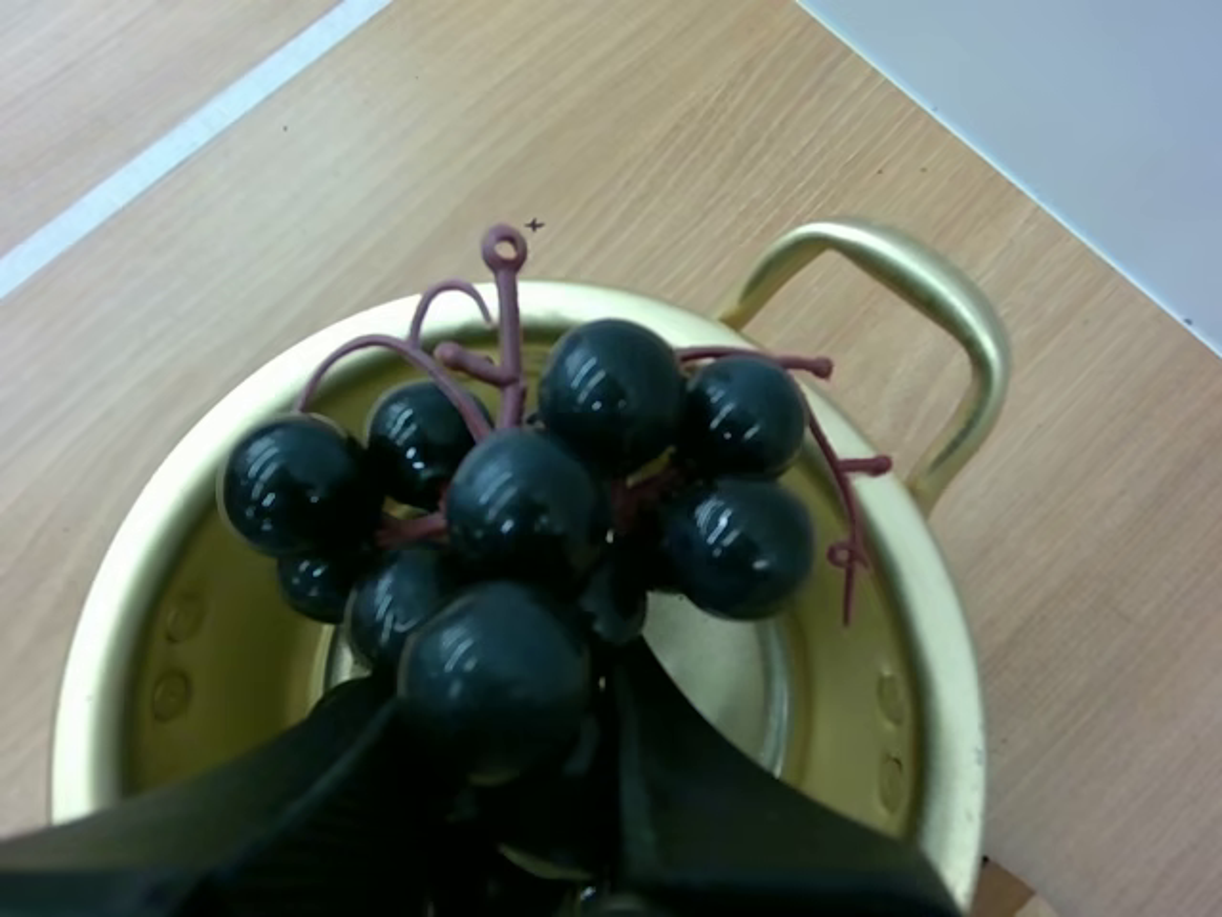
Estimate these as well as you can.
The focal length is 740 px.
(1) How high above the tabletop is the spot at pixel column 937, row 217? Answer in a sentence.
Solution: Its height is 0.0 cm.
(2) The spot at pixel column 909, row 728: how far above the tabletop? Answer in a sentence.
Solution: Its height is 7.1 cm.
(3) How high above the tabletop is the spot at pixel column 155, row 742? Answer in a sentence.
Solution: It's 6.1 cm up.
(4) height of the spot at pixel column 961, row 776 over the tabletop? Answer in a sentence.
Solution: It's 7.5 cm up.
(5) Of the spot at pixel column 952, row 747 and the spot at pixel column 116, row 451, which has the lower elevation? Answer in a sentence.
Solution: It's the spot at pixel column 116, row 451.
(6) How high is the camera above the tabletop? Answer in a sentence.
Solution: It's 20.6 cm up.
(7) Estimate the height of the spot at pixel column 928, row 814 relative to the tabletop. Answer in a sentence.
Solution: It's 7.4 cm up.
